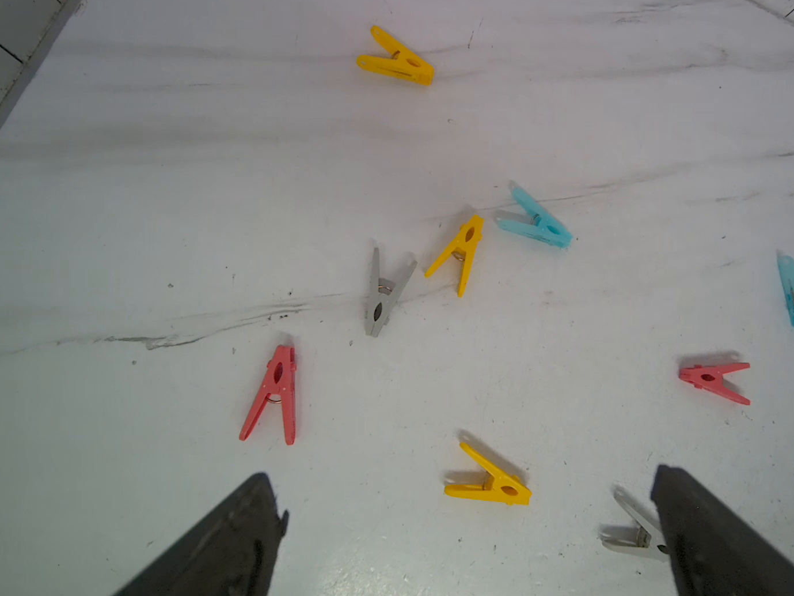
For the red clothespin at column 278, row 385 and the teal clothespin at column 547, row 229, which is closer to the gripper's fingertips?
The red clothespin.

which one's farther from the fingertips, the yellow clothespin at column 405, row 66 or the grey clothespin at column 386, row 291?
The yellow clothespin.

